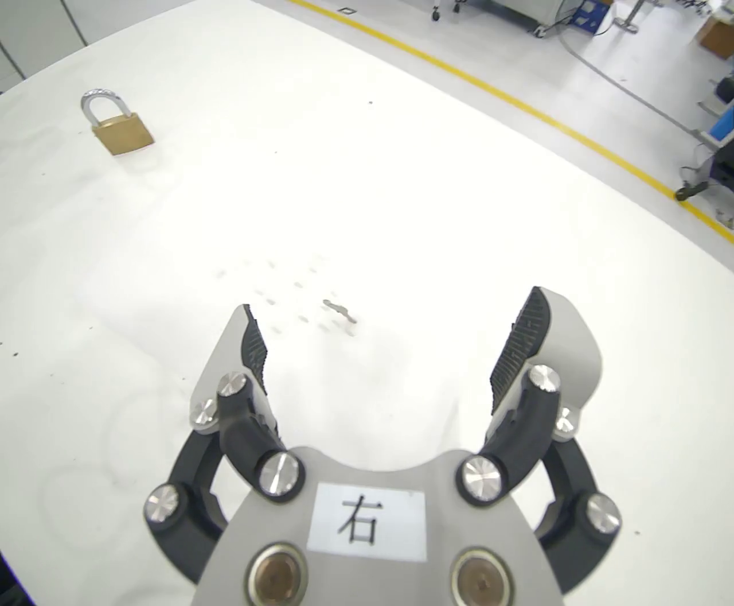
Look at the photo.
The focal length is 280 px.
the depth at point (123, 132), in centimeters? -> Around 25.4 centimeters
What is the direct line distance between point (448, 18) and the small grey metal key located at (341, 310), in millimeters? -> Around 2930 millimeters
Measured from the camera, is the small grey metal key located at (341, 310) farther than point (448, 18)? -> No
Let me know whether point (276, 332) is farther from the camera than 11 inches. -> No
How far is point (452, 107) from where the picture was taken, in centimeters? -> Around 33.5 centimeters
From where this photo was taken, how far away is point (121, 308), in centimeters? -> Around 20.6 centimeters
